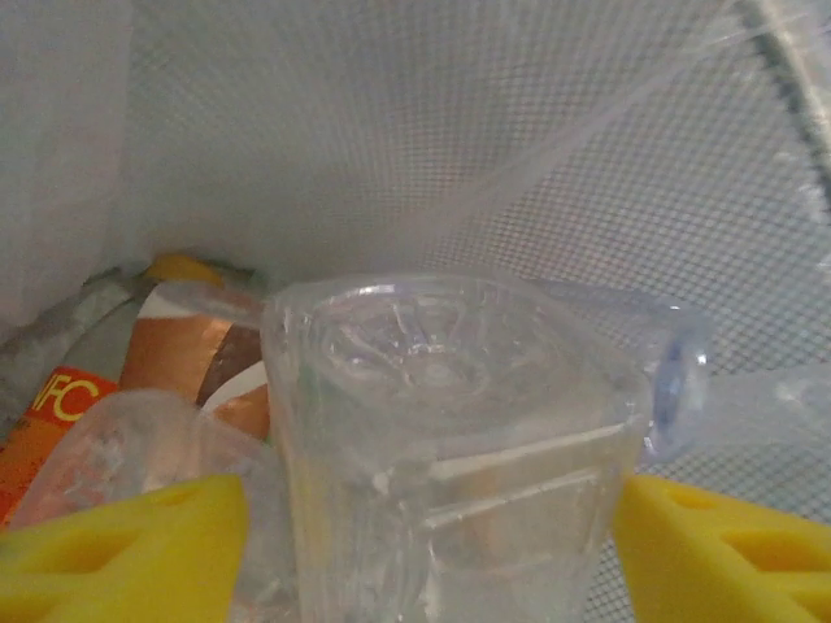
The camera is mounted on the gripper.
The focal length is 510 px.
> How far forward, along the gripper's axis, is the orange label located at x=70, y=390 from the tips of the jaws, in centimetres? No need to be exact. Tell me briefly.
Something like 11 cm.
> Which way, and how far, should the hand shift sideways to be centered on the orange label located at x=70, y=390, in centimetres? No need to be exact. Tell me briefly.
Should be 15 cm to the left.
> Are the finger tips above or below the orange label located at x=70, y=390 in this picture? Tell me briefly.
In the picture, the finger tips are below the orange label located at x=70, y=390.
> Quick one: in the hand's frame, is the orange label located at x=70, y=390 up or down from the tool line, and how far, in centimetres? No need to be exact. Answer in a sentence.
Shift 5 cm down.
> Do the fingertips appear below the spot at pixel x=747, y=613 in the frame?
No.
